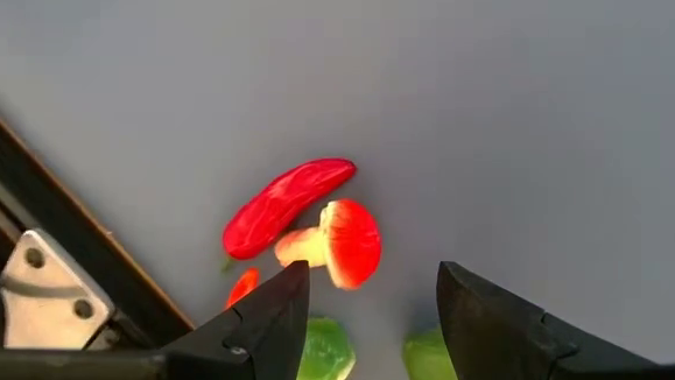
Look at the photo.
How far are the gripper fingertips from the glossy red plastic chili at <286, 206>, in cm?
4.2 cm
